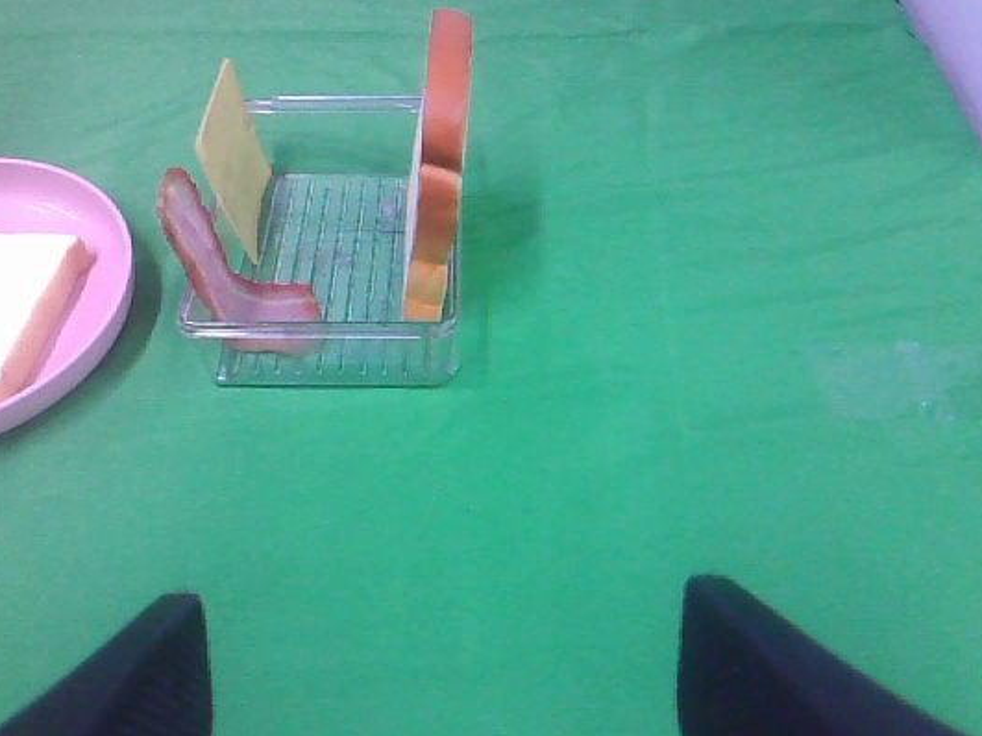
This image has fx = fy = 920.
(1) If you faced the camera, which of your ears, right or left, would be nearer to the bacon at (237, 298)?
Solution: right
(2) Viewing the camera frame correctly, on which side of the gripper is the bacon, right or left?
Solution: left
